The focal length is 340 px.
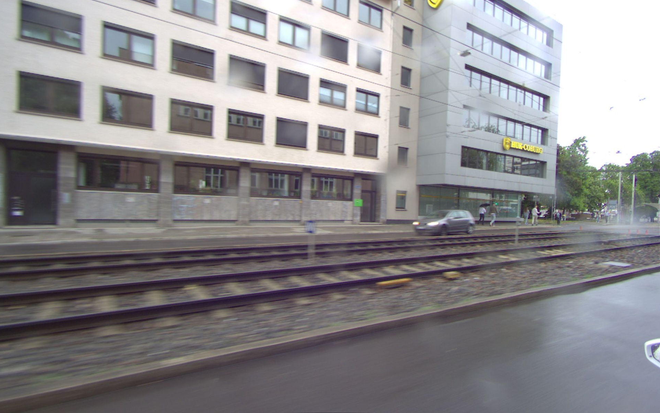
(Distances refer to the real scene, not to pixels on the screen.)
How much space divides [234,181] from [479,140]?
19601mm

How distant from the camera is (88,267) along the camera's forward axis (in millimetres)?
6738

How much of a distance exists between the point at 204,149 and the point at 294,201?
6.21 m

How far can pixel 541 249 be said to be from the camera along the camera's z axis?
12.7 m

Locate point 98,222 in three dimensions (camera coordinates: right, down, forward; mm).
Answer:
(-11261, 736, 16587)

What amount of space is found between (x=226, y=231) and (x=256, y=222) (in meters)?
4.68

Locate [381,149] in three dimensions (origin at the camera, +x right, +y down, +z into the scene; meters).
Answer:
(3.95, -4.17, 25.80)

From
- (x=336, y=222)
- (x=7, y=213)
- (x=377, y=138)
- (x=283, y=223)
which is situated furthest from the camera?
(x=377, y=138)

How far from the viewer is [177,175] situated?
2391 centimetres

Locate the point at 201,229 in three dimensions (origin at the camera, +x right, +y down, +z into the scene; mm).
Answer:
(-6289, 1085, 16639)

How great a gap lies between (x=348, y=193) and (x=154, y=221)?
12579 millimetres

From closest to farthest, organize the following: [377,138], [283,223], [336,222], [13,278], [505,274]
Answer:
[13,278] < [505,274] < [283,223] < [336,222] < [377,138]

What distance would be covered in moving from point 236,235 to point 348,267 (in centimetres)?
931

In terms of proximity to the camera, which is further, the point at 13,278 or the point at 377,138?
the point at 377,138

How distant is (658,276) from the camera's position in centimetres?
802

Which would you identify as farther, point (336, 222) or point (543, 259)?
point (336, 222)

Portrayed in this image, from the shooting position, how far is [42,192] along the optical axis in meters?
15.8

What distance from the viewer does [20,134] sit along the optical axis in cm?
1498

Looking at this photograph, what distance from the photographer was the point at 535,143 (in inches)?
1252

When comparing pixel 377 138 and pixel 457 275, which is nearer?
pixel 457 275

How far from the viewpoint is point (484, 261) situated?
8609 mm

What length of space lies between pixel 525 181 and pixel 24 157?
37.5 meters

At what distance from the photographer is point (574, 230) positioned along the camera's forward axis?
23.6 m
